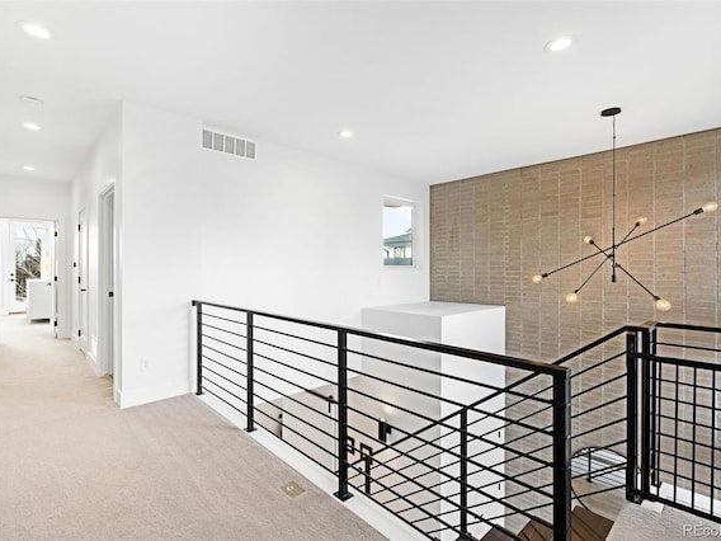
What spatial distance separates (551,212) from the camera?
5.43 metres

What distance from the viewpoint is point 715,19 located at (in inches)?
91.8

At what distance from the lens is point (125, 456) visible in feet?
8.51

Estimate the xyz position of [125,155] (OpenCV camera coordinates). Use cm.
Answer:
(-202, -98, 342)

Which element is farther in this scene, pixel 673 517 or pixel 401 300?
pixel 401 300

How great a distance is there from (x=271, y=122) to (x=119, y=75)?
1.35 m

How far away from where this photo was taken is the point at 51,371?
457 cm

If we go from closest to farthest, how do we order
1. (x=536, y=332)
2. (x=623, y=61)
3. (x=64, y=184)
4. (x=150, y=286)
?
(x=623, y=61) < (x=150, y=286) < (x=536, y=332) < (x=64, y=184)

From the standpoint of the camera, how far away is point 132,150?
3441 mm

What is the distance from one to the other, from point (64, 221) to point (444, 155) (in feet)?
20.3

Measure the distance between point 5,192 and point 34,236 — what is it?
423 cm

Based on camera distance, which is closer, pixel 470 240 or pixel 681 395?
pixel 681 395

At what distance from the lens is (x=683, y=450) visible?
4.36m

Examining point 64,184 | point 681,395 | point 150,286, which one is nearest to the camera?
point 150,286

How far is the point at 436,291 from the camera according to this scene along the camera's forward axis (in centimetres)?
677

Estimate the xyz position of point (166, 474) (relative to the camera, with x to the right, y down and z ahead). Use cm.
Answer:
(-116, 122, 240)

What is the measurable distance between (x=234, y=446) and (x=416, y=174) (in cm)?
464

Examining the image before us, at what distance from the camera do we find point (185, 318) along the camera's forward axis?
375 cm

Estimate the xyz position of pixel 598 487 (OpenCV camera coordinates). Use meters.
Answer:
(3.11, 2.83, 5.24)

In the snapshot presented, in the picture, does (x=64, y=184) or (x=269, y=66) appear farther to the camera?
(x=64, y=184)

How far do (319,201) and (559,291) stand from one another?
342cm

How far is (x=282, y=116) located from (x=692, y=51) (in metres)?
3.15

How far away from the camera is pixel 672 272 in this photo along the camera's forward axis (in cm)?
449
